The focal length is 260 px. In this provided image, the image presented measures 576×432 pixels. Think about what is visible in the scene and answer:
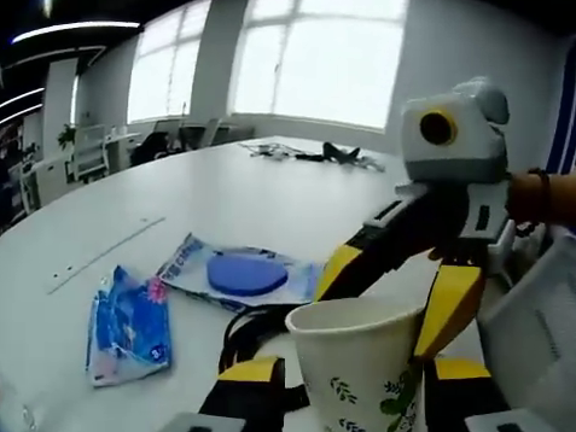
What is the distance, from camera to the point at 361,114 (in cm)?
216.5

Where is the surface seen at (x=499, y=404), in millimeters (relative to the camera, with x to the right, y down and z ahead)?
(61, 56, 41)

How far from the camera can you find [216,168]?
0.879m

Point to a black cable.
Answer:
[244,333]

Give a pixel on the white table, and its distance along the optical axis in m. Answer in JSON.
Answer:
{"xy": [188, 206], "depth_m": 0.543}

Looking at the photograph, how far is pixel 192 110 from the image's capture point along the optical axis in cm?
296.0

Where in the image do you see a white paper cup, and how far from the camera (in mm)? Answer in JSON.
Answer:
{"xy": [354, 377], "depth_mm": 79}

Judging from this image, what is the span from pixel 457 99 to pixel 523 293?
0.239m

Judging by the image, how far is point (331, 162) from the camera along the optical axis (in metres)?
1.117

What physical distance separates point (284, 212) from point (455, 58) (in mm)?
2237

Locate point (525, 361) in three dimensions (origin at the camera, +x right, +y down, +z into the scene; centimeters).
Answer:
(22.7, 13.9, 13.7)

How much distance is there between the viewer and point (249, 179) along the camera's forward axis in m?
0.758

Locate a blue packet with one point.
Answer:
(126,327)

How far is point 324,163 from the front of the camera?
1.075 m

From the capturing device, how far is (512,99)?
143.2cm

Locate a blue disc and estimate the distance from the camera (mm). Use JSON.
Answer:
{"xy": [244, 276], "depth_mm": 308}

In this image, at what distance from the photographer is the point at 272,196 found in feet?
2.071

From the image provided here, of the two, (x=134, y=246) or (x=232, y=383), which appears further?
(x=134, y=246)

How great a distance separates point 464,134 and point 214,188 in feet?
2.008

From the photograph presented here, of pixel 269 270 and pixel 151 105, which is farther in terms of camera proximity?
pixel 151 105

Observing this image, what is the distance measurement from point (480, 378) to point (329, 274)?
10.4cm

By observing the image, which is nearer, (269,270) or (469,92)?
(469,92)
